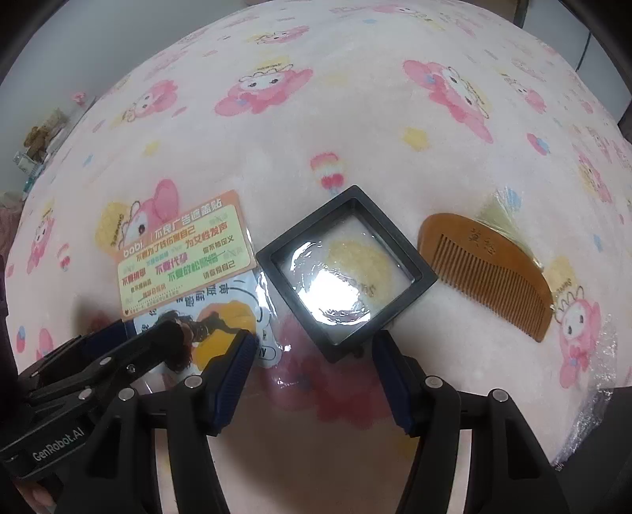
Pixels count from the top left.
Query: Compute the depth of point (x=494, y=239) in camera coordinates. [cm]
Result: The depth is 12.0 centimetres.
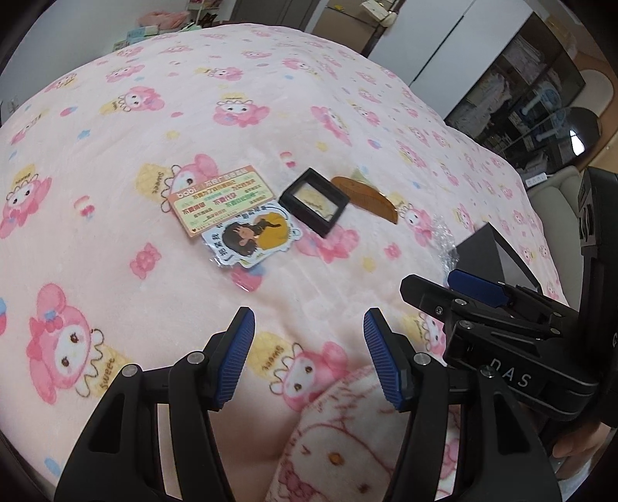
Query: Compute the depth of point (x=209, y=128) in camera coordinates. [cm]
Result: The depth is 25.4 centimetres.
